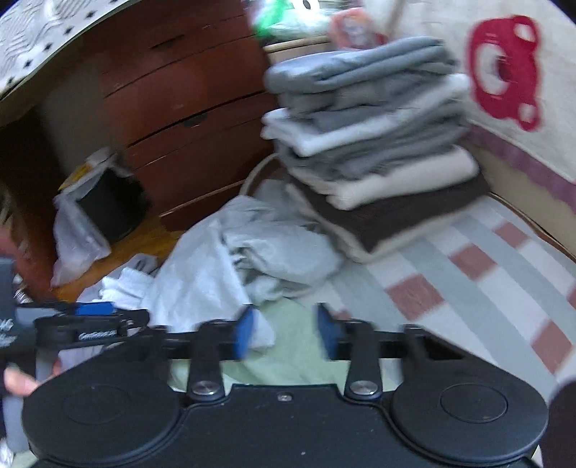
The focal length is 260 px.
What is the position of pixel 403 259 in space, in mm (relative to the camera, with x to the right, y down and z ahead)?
(204, 15, 416)

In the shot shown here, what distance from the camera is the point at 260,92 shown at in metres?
0.538

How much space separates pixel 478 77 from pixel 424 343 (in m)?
0.666

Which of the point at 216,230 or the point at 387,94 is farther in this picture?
the point at 216,230

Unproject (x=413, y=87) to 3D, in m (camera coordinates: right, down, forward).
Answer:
(0.184, -0.228, 0.289)

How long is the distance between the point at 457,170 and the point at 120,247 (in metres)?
0.874

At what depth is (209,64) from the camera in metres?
0.468

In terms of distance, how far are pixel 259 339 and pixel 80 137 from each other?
3.304ft

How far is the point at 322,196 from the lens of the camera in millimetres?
415

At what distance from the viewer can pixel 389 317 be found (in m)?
0.348

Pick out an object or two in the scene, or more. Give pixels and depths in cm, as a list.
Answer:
- green cloth [288,360]: 31.9 cm

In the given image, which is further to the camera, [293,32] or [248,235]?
[293,32]

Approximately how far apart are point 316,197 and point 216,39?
0.429 metres

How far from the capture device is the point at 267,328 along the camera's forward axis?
0.309 metres

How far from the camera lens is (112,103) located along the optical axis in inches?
17.53

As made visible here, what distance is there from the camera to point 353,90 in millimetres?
273

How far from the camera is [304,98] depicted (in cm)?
30.0

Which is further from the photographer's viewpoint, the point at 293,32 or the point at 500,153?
the point at 293,32
